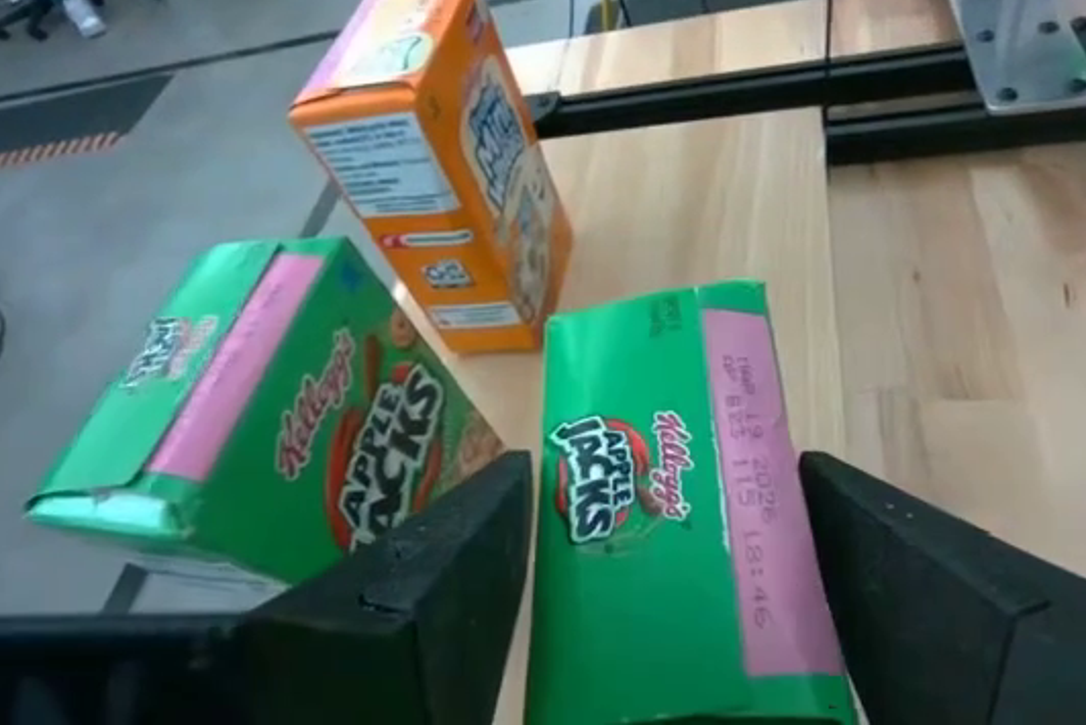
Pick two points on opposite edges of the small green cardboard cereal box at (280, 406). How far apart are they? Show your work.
Actual size ~ 7.7 cm
Edge pixels: (106, 536), (403, 315)
Size in pixels = sqrt((403 - 106)**2 + (536 - 315)**2) = 370 px
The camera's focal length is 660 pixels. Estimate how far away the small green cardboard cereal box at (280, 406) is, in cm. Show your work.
Depth = focal length * actual size / size in pixels = 660 * 7.7 / 370 = 13.7 cm
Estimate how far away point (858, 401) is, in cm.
27.5
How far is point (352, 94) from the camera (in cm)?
18.5
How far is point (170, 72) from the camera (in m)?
2.857
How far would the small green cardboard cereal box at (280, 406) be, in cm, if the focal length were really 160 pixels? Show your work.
Depth = focal length * actual size / size in pixels = 160 * 7.7 / 370 = 3.3 cm
